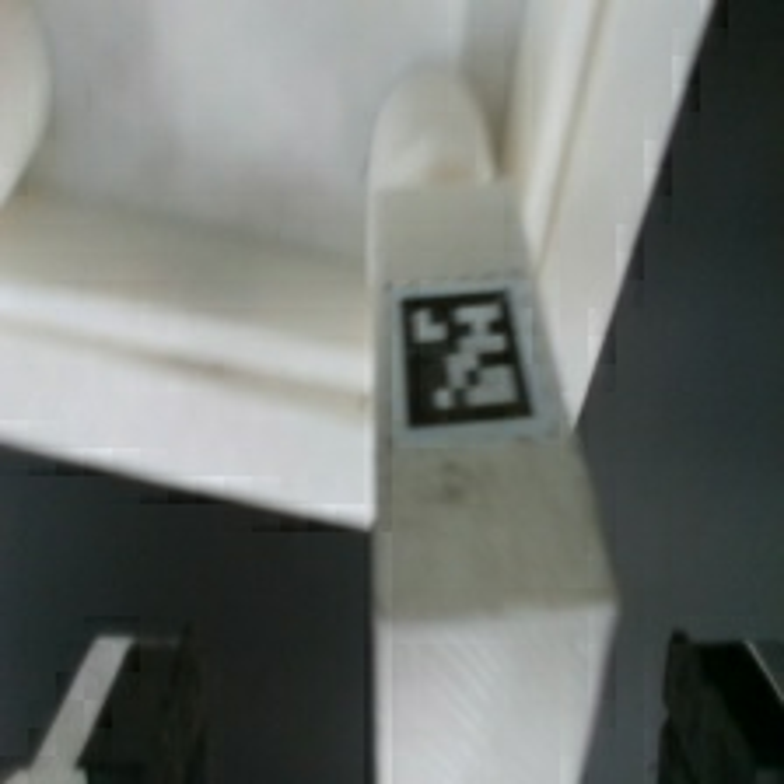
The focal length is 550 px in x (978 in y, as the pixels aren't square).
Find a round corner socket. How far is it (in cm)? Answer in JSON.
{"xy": [432, 127], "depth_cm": 13.1}
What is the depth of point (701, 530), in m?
0.215
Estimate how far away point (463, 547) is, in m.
0.076
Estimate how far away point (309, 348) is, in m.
0.144
